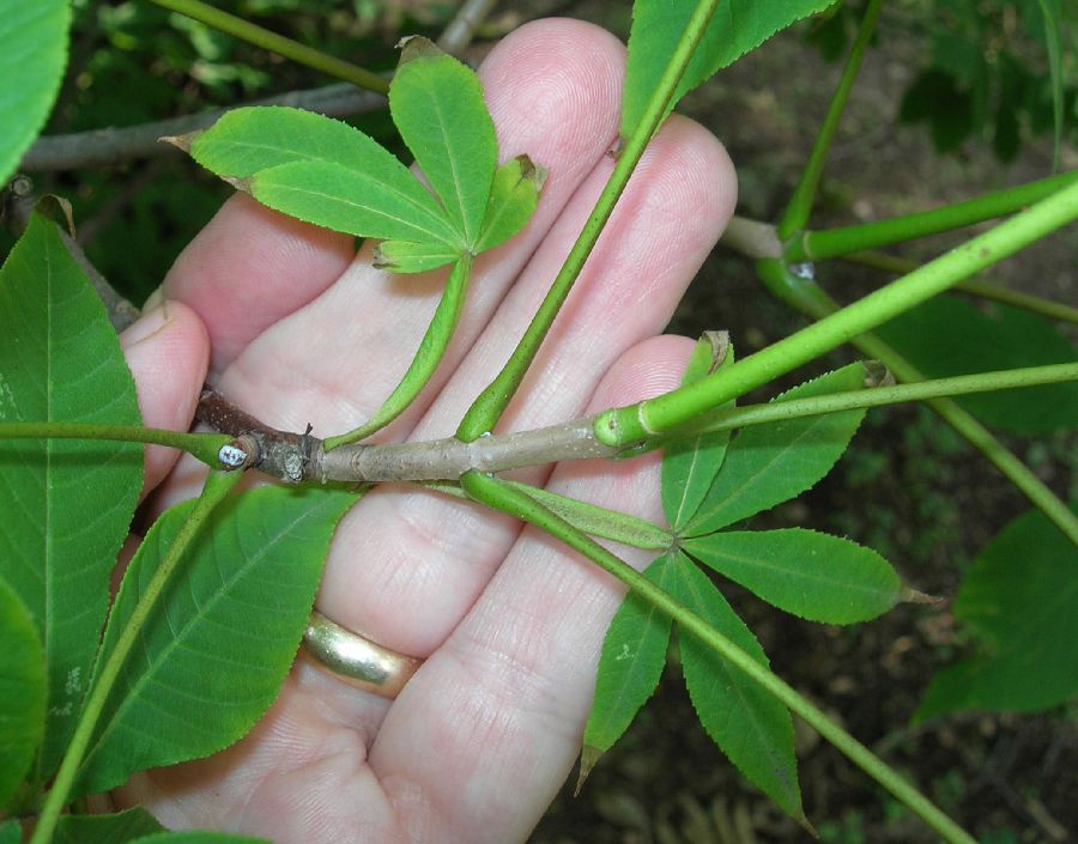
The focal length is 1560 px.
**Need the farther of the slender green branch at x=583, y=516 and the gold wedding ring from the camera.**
the gold wedding ring

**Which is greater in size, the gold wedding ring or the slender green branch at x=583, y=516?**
the slender green branch

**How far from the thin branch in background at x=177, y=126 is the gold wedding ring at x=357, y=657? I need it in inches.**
approximately 4.5in

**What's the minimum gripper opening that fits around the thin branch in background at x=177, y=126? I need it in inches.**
approximately 0.3in

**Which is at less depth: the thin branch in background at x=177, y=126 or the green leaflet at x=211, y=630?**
the green leaflet

